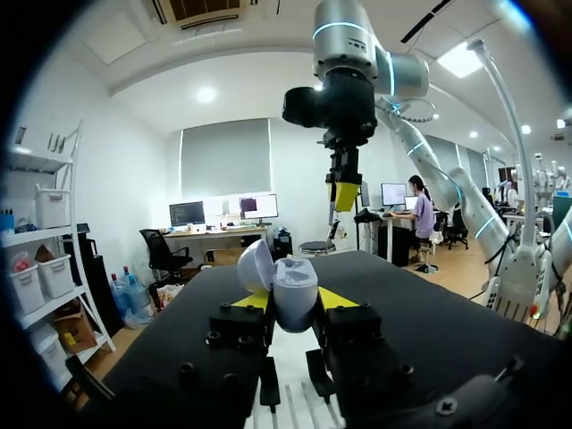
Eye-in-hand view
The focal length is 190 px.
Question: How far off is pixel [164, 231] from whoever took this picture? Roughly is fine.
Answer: 2.2 metres

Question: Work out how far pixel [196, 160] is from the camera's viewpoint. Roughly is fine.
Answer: 2.6 metres

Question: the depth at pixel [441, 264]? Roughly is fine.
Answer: 1.9 metres

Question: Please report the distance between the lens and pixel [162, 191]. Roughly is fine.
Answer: 2.4 metres

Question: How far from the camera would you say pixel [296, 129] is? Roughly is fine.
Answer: 2.7 metres

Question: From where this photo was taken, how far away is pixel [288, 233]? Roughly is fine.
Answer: 2.5 metres

